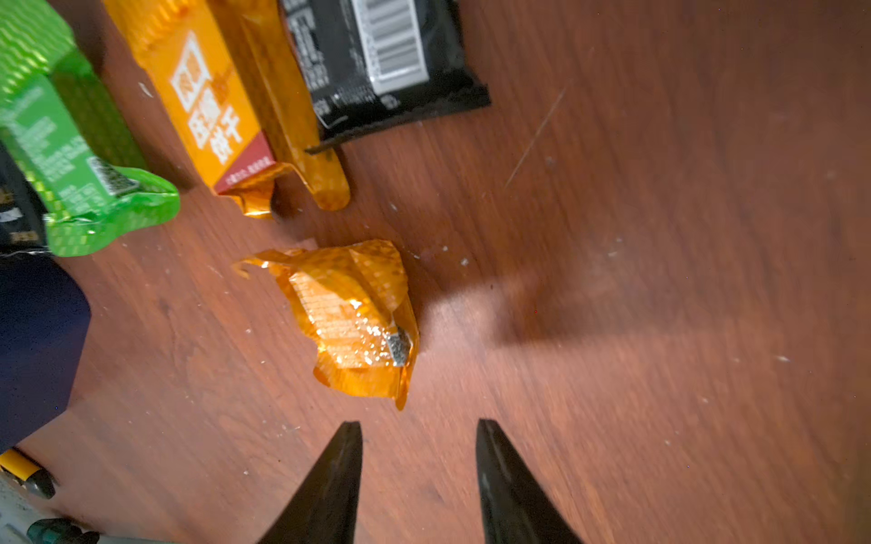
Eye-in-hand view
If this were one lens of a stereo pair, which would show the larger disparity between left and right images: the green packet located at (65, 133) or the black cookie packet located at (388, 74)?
The black cookie packet.
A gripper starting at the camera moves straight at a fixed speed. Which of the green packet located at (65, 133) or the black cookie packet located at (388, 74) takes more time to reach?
The green packet.
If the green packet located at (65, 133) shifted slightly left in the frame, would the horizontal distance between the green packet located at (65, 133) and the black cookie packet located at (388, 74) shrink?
No.
